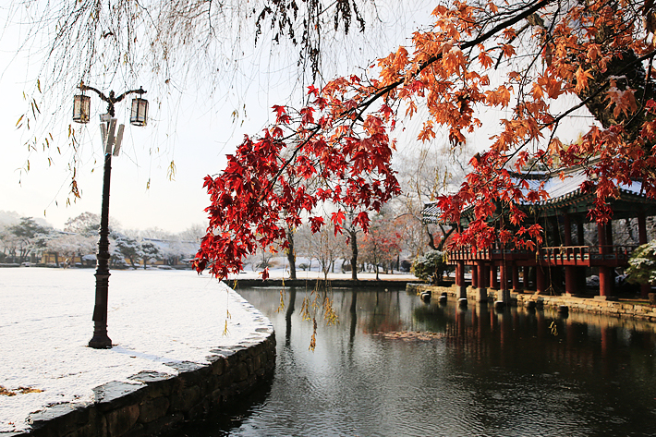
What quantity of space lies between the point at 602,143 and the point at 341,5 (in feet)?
7.44

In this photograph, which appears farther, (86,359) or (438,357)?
(438,357)

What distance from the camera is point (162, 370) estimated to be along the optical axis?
4686 millimetres

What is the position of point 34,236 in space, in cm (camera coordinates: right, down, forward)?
(-2498, 149, 3875)

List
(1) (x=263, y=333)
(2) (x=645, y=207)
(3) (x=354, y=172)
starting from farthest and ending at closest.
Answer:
(2) (x=645, y=207), (1) (x=263, y=333), (3) (x=354, y=172)

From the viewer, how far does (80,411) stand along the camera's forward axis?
3.46m

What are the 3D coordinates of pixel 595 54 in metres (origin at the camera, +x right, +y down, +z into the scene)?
(1.97, -1.21, 3.47)

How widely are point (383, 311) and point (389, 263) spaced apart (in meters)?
29.5

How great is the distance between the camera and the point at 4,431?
9.60 ft

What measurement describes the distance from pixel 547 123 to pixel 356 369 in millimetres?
5196

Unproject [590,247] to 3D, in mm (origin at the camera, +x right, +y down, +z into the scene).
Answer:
(8671, 944, 15555)

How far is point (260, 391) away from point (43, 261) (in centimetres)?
4151

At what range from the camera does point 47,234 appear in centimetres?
3878

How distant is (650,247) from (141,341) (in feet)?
44.4

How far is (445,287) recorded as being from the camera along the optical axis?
23.0 metres

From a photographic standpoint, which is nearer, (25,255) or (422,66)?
(422,66)

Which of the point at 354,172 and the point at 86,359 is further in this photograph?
the point at 86,359

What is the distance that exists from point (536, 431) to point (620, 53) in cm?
376

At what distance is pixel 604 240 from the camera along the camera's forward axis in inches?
616

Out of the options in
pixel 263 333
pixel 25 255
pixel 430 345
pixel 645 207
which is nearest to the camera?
pixel 263 333

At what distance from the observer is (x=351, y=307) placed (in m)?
17.0

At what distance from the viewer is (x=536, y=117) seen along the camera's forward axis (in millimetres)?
2877

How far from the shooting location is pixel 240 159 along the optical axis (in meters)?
2.58
